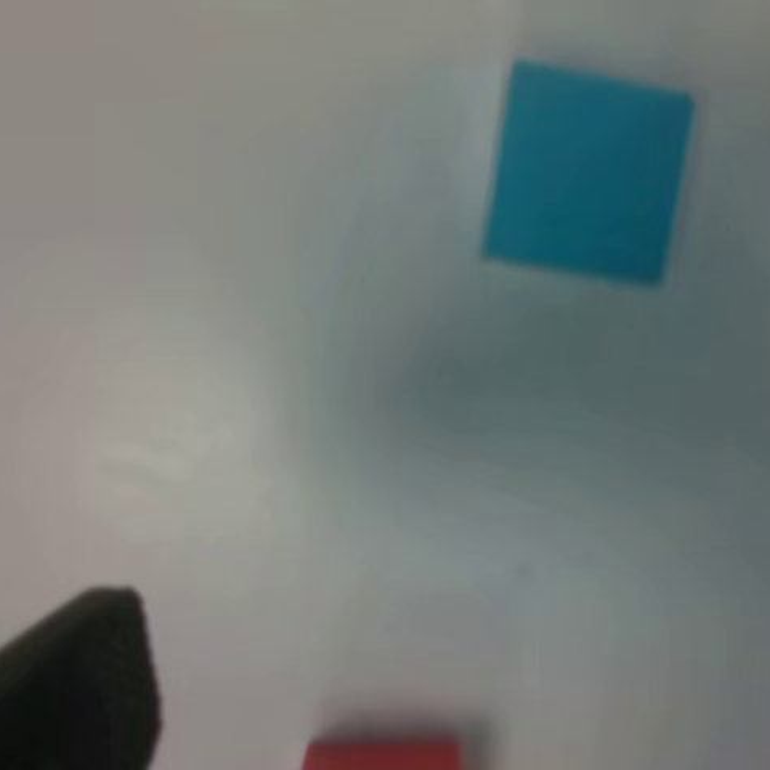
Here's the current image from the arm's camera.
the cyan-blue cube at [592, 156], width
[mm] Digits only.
39
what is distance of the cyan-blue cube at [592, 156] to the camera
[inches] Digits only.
8.1
